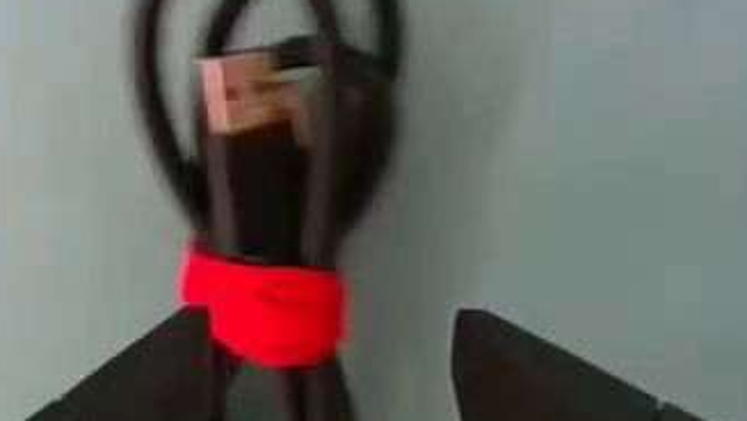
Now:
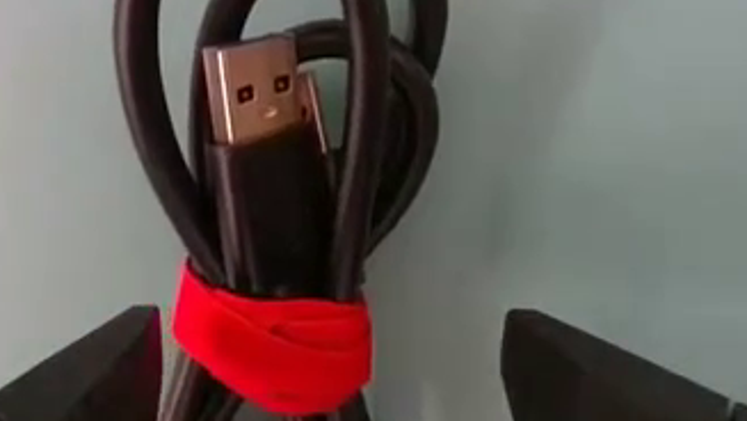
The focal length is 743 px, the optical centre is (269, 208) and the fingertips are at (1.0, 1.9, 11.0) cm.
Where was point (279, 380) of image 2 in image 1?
[264, 336]
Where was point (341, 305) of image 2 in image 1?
[317, 272]
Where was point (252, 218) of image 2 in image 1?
[238, 197]
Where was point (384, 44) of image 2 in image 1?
[346, 57]
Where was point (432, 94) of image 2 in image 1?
[391, 94]
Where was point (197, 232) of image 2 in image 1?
[193, 212]
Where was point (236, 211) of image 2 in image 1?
[226, 190]
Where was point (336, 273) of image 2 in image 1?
[310, 246]
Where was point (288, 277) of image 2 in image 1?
[271, 247]
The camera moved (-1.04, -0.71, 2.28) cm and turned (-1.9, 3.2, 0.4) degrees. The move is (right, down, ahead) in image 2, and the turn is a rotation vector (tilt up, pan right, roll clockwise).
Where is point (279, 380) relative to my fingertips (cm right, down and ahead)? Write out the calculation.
Match in image 1: (264, 336)
Lens distortion: small
With the camera's turn undone = (264, 336) rotated by (1.9, -3.2, -0.4) degrees = (223, 311)
Disparity in y = 311 - 380 = -69 px
Pixels from centre = 311 - 208 = 103 px
Depth = (focal length * move down - pixels from centre * move ahead) / disparity = (743 * (-0.71) - 103 * 2.28) / (-69) = (-527.53 - 234.84) / (-69) = -762.37 / (-69) = 11.0 cm
Right of the camera = (x - centre x) * depth / focal length = (279 - 269) * 11.0 / 743 = 0.1 cm
Down from the camera = (y - centre y) * depth / focal length = (380 - 208) * 11.0 / 743 = 2.5 cm
Offset = (right, down, depth) - fingertips = (0.1, 2.5, 11.0) - (1.0, 1.9, 11.0) = (-0.9, 0.6, 0.0) cm
If I closed now, would that point be between the fingertips? yes
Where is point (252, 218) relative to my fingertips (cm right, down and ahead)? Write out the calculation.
Match in image 1: (238, 197)
Lens distortion: small
With the camera's turn undone = (238, 197) rotated by (1.9, -3.2, -0.4) degrees = (196, 173)
Disparity in x = 196 - 252 = -56 px
Pixels from centre = 196 - 269 = -73 px
Depth = (focal length * move right - pixels from centre * move ahead) / disparity = (743 * (-1.04) - (-73) * 2.28) / (-56) = (-772.72 - (-166.44)) / (-56) = -606.28 / (-56) = 10.8 cm
Right of the camera = (x - centre x) * depth / focal length = (252 - 269) * 10.8 / 743 = -0.2 cm
Down from the camera = (y - centre y) * depth / focal length = (218 - 208) * 10.8 / 743 = 0.1 cm
Offset = (right, down, depth) - fingertips = (-0.2, 0.1, 10.8) - (1.0, 1.9, 11.0) = (-1.2, -1.8, -0.2) cm
If I closed now, would that point be between the fingertips? maybe
